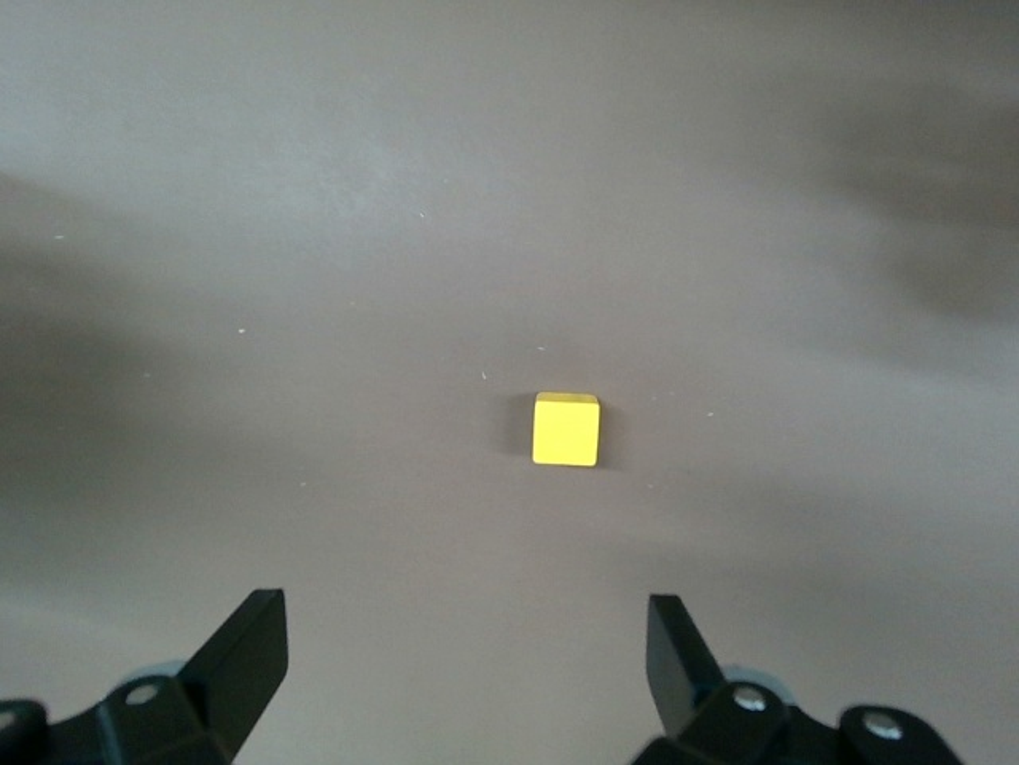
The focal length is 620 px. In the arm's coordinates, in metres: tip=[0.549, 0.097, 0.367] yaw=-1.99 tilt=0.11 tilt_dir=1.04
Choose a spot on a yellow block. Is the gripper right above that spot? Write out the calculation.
Yellow block: pixel (567, 418)
Going straight down, the gripper lands at: (542, 419)
Offset right in the image ≈ 0.019 m
Offset up in the image ≈ 0.001 m
Image right, in the arm's axes = (cos(yaw), sin(yaw)) = (cos(-1.99), sin(-1.99)) = (-0.407, -0.913)
Image up, in the arm's axes = (-sin(yaw), cos(yaw)) = (0.913, -0.407)
Move = offset right × image right + offset up × image up = 0.019 × (-0.407, -0.913) + 0.001 × (0.913, -0.407) = (-0.007, -0.018) m
Goal = tip + move = (0.549, 0.097) + (-0.007, -0.018) = (0.542, 0.079) m
Distance to move = √((-0.007)² + (-0.018)²) = 0.019 m
Lined up (within 0.02 m)? 0.019 < 0.02, so yes
